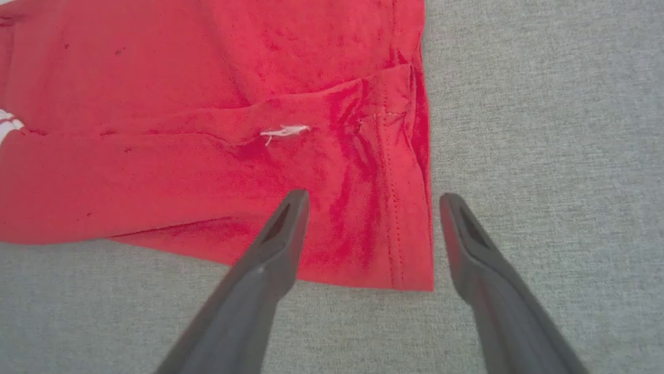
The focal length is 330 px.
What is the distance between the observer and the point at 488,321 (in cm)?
6.9

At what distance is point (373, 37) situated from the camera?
176 millimetres

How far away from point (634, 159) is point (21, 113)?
400mm

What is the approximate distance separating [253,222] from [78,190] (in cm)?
12.9

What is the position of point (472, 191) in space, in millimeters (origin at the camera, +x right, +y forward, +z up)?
(66, 150, -2)

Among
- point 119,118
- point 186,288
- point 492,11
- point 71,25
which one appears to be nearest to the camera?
point 492,11

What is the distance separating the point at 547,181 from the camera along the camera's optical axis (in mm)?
141

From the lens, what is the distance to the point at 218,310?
0.07 meters

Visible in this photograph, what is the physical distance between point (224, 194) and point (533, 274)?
0.516ft

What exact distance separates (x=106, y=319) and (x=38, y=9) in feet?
0.94

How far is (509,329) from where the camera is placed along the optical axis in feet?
0.20

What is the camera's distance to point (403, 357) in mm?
151

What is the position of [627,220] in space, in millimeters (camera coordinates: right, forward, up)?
(126, 129, -15)

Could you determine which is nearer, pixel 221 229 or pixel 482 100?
pixel 482 100

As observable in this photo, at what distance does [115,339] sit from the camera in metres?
0.21

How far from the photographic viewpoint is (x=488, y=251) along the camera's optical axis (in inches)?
3.08

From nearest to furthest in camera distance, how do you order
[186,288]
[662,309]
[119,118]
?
1. [662,309]
2. [186,288]
3. [119,118]

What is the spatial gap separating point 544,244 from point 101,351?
0.825 feet

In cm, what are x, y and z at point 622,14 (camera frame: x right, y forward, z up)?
(14.2, 14.1, 8.4)

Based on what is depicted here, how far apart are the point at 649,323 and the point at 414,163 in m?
0.12

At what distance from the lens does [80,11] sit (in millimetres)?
275

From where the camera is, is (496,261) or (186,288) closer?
(496,261)

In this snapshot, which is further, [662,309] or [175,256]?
[175,256]
